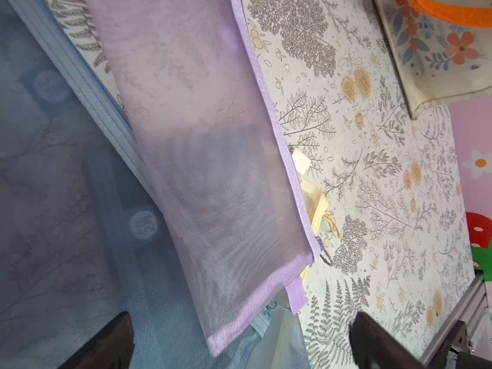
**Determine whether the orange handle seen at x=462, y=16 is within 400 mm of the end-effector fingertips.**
yes

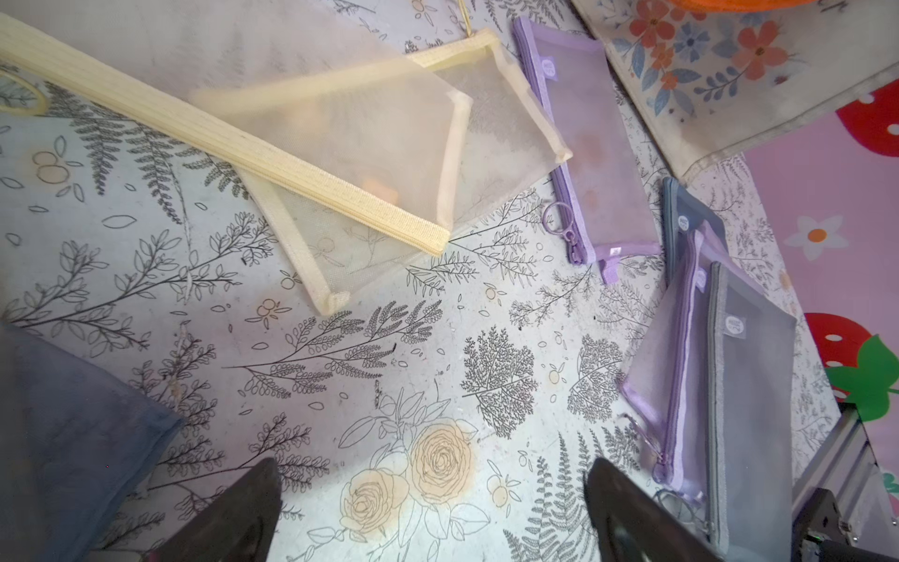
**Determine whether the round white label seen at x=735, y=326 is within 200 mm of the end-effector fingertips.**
no

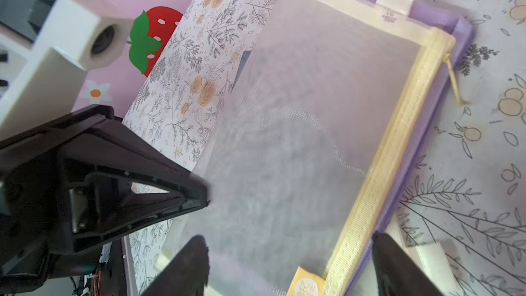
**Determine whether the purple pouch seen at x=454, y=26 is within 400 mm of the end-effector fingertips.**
yes

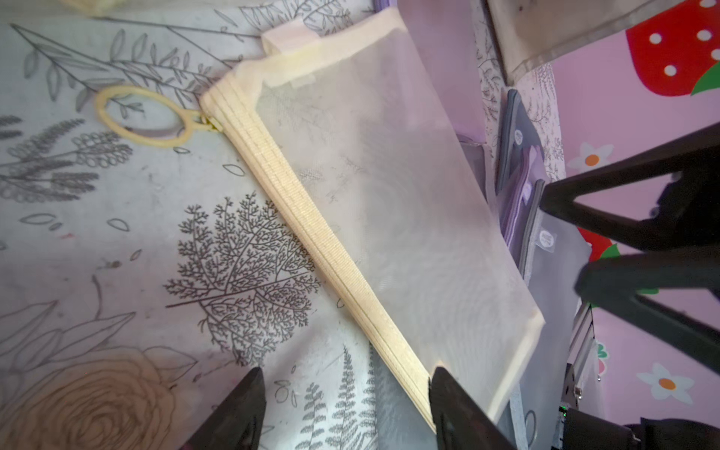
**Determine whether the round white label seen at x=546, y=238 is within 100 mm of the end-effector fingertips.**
no

